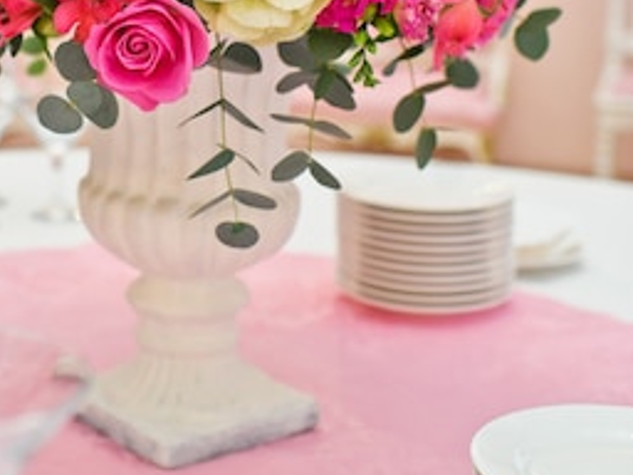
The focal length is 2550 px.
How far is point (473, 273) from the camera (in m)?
2.121
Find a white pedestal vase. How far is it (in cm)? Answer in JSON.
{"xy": [189, 275], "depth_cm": 180.6}
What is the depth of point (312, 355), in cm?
200.9
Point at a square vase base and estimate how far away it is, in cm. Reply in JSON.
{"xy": [199, 424], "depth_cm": 178.5}
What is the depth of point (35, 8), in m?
1.673
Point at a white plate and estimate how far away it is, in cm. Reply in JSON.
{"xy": [421, 303], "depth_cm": 211.7}
